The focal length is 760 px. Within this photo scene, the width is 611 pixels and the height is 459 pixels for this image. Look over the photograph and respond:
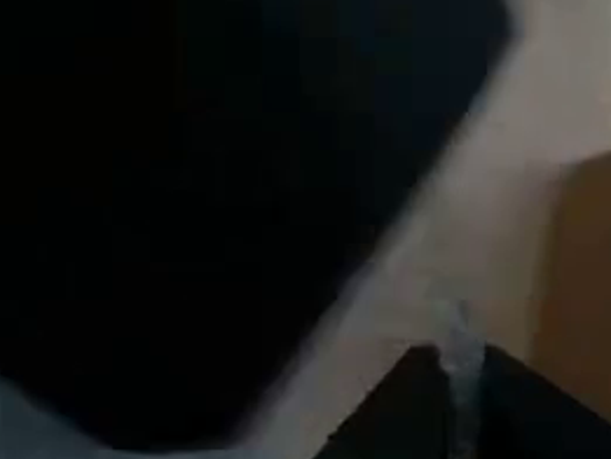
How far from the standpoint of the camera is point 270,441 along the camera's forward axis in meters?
0.29

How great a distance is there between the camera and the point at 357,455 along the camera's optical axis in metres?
0.07

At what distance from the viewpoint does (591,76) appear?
0.45 m

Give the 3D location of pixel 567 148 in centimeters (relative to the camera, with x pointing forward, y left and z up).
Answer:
(42.3, -15.1, 4.6)

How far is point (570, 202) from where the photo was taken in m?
0.39

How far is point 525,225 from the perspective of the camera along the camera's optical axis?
39.3 cm

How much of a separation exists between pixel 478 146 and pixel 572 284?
0.276 feet

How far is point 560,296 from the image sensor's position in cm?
37.4

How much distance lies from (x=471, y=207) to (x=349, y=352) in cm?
10.5

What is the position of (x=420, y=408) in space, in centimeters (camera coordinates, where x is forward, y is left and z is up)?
(7.8, -1.2, -1.9)

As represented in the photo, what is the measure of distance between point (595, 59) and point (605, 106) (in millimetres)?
29

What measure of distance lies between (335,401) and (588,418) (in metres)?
0.24

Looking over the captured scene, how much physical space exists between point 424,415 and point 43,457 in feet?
0.65

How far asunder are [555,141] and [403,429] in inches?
14.73

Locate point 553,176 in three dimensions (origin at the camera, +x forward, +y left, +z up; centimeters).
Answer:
(41.0, -13.8, 2.9)

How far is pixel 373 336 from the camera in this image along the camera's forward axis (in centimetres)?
32.6

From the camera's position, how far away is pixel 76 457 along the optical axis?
0.25 m

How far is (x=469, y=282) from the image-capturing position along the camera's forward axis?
36.4cm
